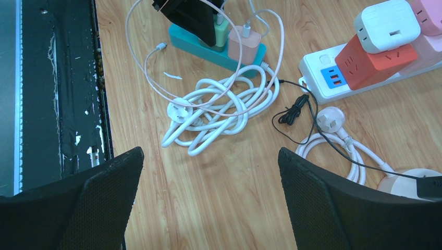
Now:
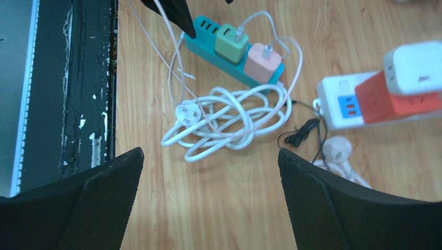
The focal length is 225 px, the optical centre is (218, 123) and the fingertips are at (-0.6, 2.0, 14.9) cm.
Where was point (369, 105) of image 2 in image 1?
[351, 71]
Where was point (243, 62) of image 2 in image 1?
[227, 47]
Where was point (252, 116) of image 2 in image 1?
[242, 99]
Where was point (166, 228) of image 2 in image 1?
[177, 228]
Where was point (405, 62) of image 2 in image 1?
[373, 20]
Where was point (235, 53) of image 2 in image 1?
[219, 36]
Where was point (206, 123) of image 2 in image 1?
[198, 115]
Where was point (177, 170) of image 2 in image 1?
[179, 169]
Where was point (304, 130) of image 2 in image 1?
[295, 107]
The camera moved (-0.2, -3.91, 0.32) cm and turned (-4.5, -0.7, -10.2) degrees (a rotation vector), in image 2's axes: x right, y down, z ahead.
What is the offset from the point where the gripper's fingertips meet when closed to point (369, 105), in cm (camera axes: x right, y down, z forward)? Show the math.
Match in image 1: (351, 71)
Lens distortion: small
With the camera's turn undone = (351, 71) rotated by (4.5, 0.7, 10.2) degrees = (366, 77)
Parallax in y = 77 - 105 = -28 px
Pixels from centre = 77 - 123 = -46 px
Depth = (focal length * move down - pixels from centre * move ahead) / parallax = (225 * (-3.91) - (-46) * 0.32) / (-28) = (-879.75 - (-14.72)) / (-28) = -865.03 / (-28) = 30.9 cm
Right of the camera: about 21.0 cm
Down from the camera: about -2.5 cm
From the fingertips = (right, down, depth) - fingertips = (21.0, -2.5, 30.9) - (-0.6, 2.0, 14.9) = (21.6, -4.5, 16.0) cm
Is that point where the fingertips would close? no
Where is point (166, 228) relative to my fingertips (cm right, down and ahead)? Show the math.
Match in image 1: (177, 228)
Lens distortion: small
With the camera's turn undone = (177, 228) rotated by (4.5, 0.7, 10.2) degrees = (165, 199)
Parallax in y = 199 - 228 = -29 px
Pixels from centre = 199 - 123 = 76 px
Depth = (focal length * move down - pixels from centre * move ahead) / parallax = (225 * (-3.91) - 76 * 0.32) / (-29) = (-879.75 - 24.32) / (-29) = -904.07 / (-29) = 31.2 cm
Right of the camera: about -7.3 cm
Down from the camera: about 14.7 cm
From the fingertips = (right, down, depth) - fingertips = (-7.3, 14.7, 31.2) - (-0.6, 2.0, 14.9) = (-6.7, 12.7, 16.3) cm
Is that point where the fingertips would close? no
